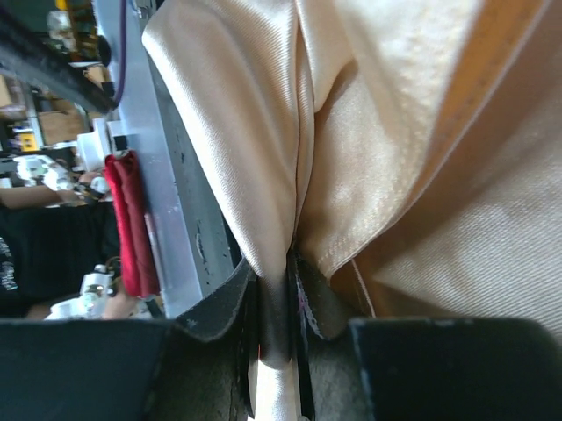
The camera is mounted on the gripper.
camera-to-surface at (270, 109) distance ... 10.7 cm
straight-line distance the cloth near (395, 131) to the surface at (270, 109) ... 4.2 cm
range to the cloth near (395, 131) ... 8.2 cm
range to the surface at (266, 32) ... 9.9 cm
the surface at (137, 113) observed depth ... 47.9 cm
